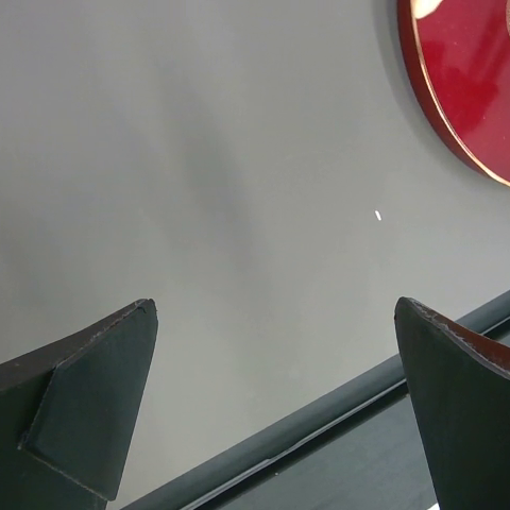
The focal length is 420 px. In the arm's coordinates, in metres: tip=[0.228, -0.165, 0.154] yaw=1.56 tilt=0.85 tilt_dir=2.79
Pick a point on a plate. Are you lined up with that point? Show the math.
Plate: at (490, 63)
Where the gripper would land if lowered straight down: (201, 268)
Offset right in the picture ≈ 0.241 m
Offset up in the picture ≈ 0.163 m
Picture right, in the arm's axes = (cos(yaw), sin(yaw)) = (cos(1.56), sin(1.56)) = (0.011, 1.000)
Picture up, in the arm's axes = (-sin(yaw), cos(yaw)) = (-1.000, 0.011)
Move = offset right * picture right + offset up * picture up = 0.241 * (0.011, 1.000) + 0.163 * (-1.000, 0.011) = (-0.160, 0.243) m
Goal = tip + move = (0.228, -0.165) + (-0.160, 0.243) = (0.068, 0.078) m
Distance to move = sqrt((-0.160)^2 + 0.243^2) = 0.291 m
Lined up (within 0.02 m)? 0.291 >= 0.02, so no
